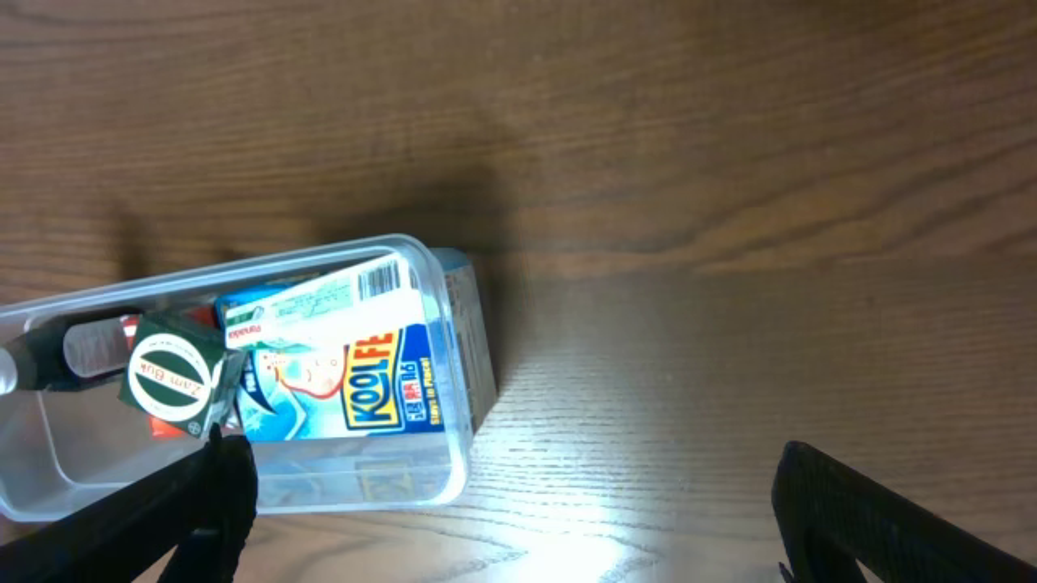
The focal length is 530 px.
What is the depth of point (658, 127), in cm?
29.8
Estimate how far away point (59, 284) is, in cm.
41.8
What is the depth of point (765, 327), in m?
0.30
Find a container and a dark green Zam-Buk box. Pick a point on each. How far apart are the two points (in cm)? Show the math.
Container: pixel (81, 447), depth ≈ 36.3 cm
Dark green Zam-Buk box: pixel (182, 379), depth ≈ 32.2 cm
Difference across the image ≈ 11.1 cm
Depth difference = 36.3 - 32.2 = 4.1 cm
Straight-line distance = sqrt(difference across the image^2 + depth difference^2) = sqrt(11.1^2 + 4.1^2) = 11.8 cm
